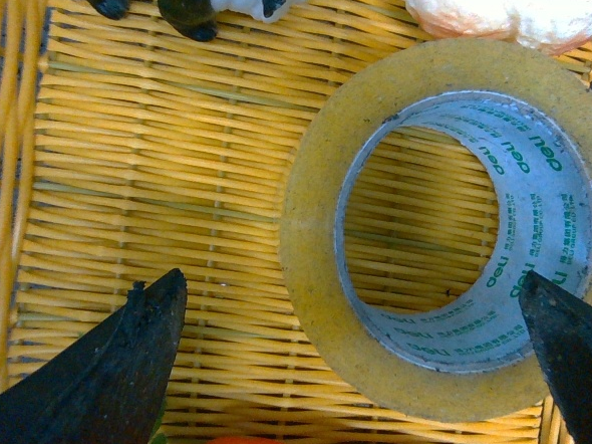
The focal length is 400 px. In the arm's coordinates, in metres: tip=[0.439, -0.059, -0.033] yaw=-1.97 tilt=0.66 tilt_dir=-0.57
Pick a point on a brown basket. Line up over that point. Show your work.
Brown basket: at (144, 165)
Where the gripper would land: (346, 283)
Gap right in the picture ≈ -0.067 m
Gap up in the picture ≈ 0.040 m
Picture right, in the arm's axes = (cos(yaw), sin(yaw)) = (cos(-1.97), sin(-1.97)) = (-0.389, -0.921)
Picture up, in the arm's axes = (-sin(yaw), cos(yaw)) = (0.921, -0.389)
Move = gap right · picture right + gap up · picture up = -0.067 · (-0.389, -0.921) + 0.040 · (0.921, -0.389) = (0.063, 0.046) m
New position = tip + move = (0.439, -0.059) + (0.063, 0.046) = (0.502, -0.013) m
Length of the move = √(0.063² + 0.046²) = 0.078 m
Lined up before moving (within 0.02 m)? 0.078 ≥ 0.02, so no
